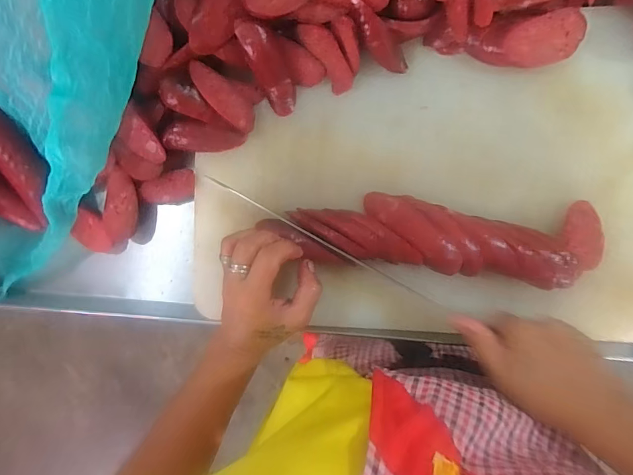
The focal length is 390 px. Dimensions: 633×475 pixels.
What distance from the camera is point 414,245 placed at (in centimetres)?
34.4

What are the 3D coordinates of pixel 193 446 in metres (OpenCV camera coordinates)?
(-0.105, 0.179, 0.335)

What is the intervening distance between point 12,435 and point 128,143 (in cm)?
154.8

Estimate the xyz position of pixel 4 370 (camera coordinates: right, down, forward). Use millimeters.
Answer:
(-1073, 455, 1346)

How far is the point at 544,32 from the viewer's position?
32.6 centimetres

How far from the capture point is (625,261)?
1.154ft

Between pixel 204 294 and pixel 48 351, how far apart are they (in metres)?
1.240

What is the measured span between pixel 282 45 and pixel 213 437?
354 mm

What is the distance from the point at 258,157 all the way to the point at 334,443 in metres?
0.259

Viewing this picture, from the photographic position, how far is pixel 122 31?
0.305m

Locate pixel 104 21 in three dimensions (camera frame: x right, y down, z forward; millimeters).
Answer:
(-162, -165, 300)

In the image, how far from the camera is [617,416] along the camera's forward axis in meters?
0.261

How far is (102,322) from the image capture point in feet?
4.229

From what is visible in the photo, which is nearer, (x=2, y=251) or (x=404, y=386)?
(x=404, y=386)

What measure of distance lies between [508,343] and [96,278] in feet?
1.385

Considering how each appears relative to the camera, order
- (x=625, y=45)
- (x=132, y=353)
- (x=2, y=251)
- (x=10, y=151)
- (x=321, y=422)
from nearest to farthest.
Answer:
(x=321, y=422), (x=625, y=45), (x=10, y=151), (x=2, y=251), (x=132, y=353)

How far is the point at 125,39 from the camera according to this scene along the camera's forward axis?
1.014ft

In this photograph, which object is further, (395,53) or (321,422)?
(395,53)

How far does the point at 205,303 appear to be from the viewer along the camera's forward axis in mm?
405

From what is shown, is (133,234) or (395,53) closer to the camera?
(395,53)

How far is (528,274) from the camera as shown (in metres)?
0.331

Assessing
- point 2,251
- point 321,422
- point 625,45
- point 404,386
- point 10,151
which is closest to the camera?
point 321,422

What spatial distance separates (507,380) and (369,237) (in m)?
0.156
